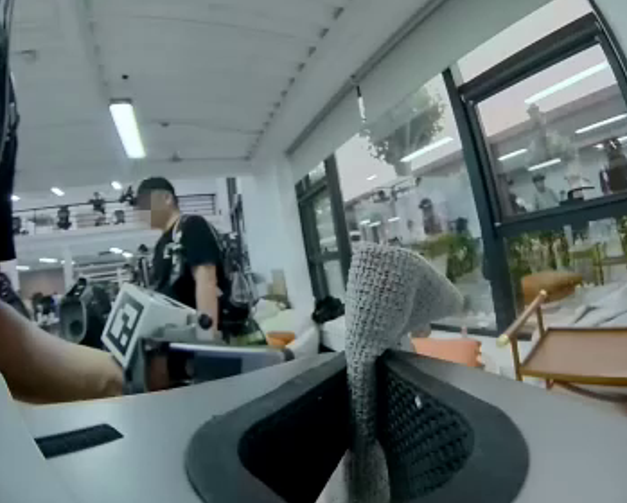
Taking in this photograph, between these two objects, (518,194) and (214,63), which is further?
(214,63)

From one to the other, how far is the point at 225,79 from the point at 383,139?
5.250 feet

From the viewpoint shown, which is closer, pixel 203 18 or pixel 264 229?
pixel 203 18

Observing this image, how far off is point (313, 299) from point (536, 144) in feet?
10.090

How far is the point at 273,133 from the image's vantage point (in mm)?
3314

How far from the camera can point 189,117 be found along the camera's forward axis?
2.739 meters

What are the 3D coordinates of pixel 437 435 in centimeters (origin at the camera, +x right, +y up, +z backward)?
(3.5, -5.7, -6.9)

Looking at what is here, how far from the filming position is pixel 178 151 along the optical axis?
3343 millimetres

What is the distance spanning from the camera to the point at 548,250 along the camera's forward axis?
43.05 inches

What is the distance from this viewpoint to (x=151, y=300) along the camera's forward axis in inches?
9.74

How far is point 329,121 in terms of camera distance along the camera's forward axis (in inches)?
99.81

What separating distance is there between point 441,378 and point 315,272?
3.497 m

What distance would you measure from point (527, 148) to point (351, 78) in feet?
5.214

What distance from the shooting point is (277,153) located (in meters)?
3.465

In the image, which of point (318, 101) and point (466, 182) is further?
point (318, 101)

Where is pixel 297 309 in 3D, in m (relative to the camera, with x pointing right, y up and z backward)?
(-0.205, -0.717, -3.359)

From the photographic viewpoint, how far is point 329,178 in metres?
2.780
